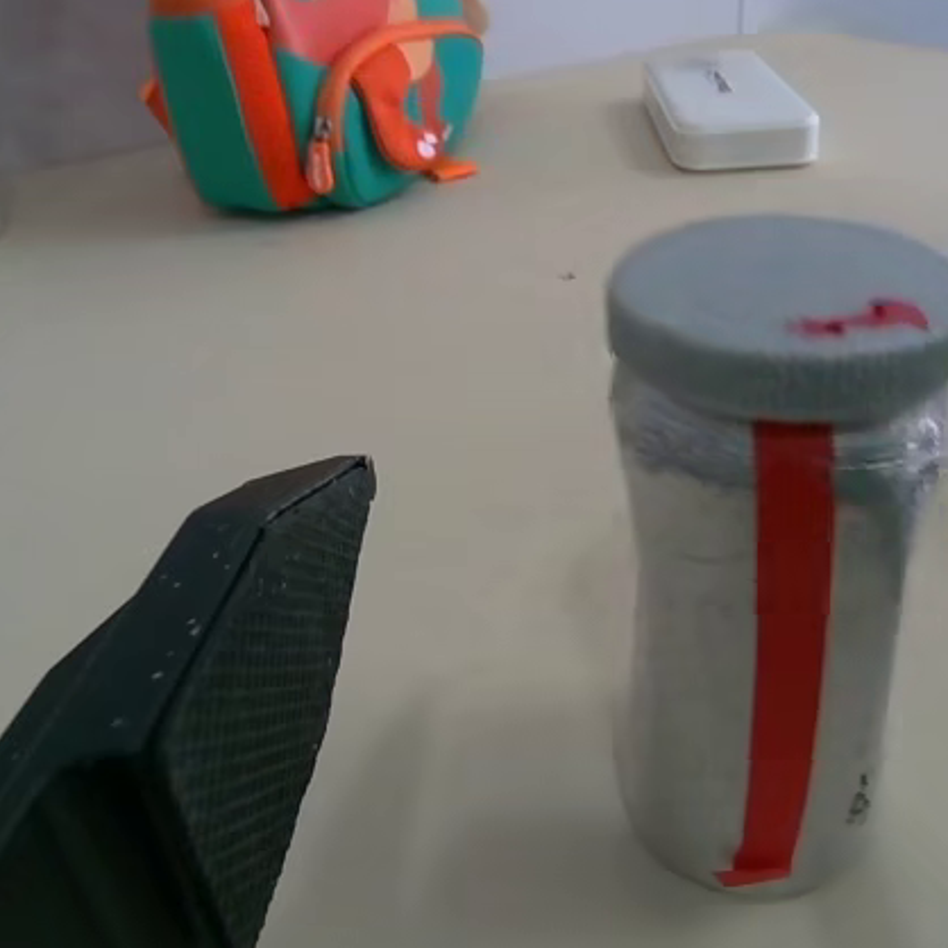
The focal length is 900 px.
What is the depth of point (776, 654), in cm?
12.5
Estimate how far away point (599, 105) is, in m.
0.675
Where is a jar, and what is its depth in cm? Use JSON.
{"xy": [783, 663], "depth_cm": 12.5}
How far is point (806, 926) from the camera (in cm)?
14.6
